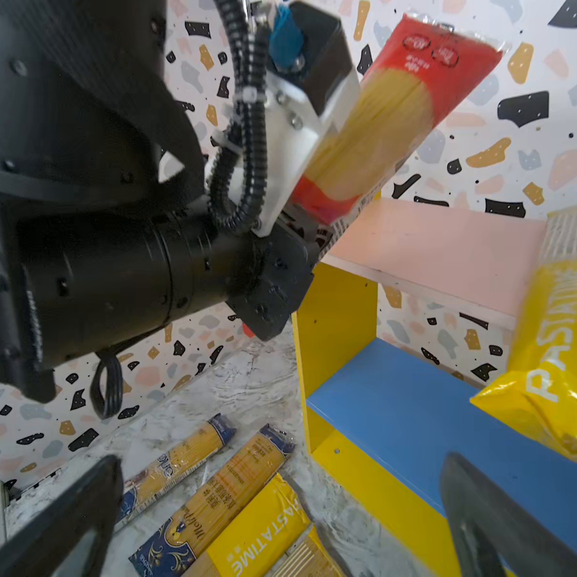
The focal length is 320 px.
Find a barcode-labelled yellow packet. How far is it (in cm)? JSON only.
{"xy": [166, 556], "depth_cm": 47.1}
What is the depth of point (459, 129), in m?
0.483
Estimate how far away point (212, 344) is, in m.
0.901
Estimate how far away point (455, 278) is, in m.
0.290
